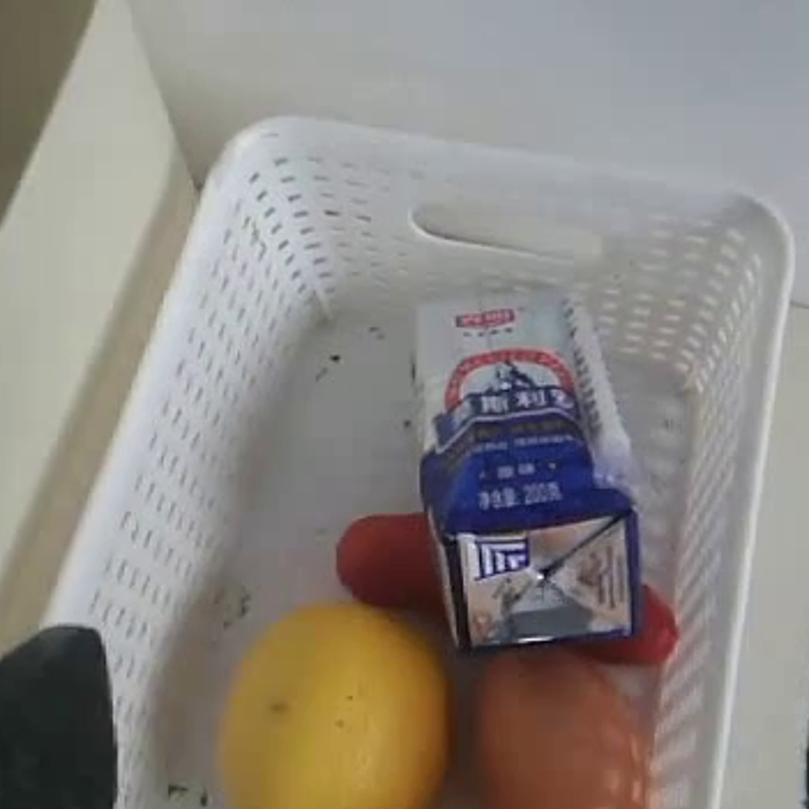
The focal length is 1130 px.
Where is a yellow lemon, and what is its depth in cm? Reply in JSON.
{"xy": [333, 736], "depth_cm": 26.2}
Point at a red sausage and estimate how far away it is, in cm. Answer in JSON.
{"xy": [383, 554], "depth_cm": 30.7}
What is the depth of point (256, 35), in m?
0.31
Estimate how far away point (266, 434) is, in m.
0.34
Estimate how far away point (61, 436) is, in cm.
26.8
